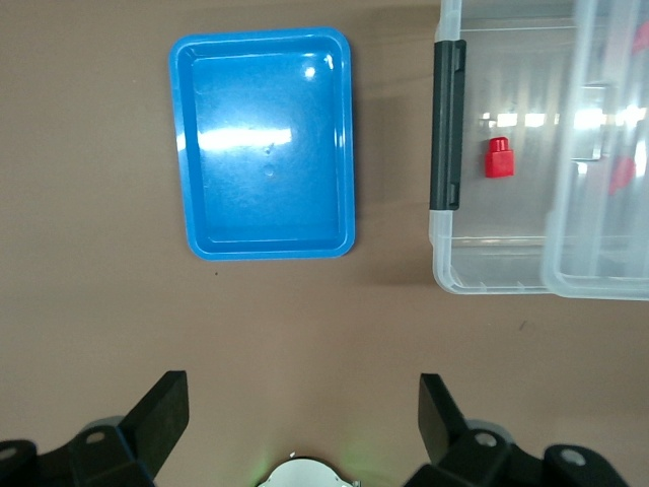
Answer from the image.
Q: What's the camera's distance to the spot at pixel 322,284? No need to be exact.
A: around 26 inches
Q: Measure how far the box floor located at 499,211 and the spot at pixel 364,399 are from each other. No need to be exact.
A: around 16 inches
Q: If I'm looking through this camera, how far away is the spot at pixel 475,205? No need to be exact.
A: around 24 inches
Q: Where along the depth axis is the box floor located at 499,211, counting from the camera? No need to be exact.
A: around 24 inches
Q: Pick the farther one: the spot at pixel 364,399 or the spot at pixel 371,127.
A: the spot at pixel 364,399
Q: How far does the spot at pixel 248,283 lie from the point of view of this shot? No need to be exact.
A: around 26 inches
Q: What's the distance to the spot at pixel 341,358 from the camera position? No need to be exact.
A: around 27 inches
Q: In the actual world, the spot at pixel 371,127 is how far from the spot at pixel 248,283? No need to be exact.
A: around 13 inches
